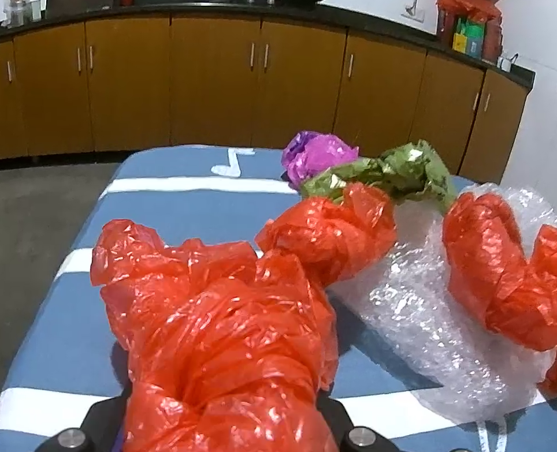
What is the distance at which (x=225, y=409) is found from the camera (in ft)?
0.233

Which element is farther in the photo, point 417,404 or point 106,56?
point 106,56

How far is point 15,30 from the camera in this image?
1116 mm

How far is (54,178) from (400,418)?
1.756 meters

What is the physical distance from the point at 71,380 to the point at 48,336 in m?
0.040

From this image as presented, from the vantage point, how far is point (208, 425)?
0.068 meters

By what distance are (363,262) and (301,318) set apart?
0.097m

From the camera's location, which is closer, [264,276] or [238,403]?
[238,403]

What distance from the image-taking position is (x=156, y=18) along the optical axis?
127.1 centimetres

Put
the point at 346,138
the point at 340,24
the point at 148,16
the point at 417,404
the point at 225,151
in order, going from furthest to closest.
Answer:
the point at 346,138 > the point at 340,24 > the point at 148,16 > the point at 225,151 > the point at 417,404

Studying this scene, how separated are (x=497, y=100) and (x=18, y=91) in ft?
8.020

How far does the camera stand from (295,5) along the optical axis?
1.557 meters

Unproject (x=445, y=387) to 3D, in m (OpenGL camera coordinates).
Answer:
(0.103, -0.089, -0.178)

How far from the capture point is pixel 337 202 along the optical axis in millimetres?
212

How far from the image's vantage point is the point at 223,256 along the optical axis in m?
0.126

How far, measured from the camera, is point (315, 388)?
3.46 inches

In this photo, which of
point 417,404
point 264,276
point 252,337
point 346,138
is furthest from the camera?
point 346,138

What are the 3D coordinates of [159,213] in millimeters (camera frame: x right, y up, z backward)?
(-108, 13, -314)

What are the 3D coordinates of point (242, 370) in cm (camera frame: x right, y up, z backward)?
(-0.8, -3.5, -8.1)

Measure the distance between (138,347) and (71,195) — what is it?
1.512m

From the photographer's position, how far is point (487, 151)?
1805mm

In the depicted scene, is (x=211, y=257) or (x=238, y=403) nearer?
(x=238, y=403)

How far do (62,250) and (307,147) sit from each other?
1010mm
